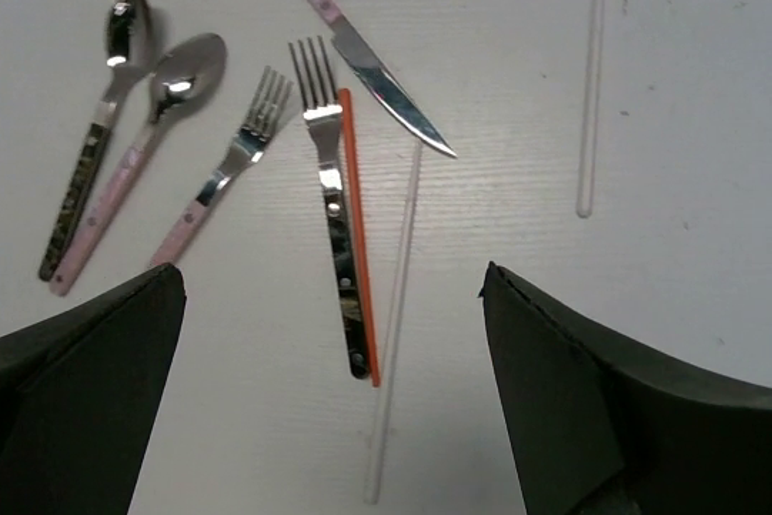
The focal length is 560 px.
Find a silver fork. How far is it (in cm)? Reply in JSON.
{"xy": [313, 72], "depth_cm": 37.1}
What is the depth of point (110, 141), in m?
0.395
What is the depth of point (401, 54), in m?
0.362
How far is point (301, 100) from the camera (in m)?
0.371
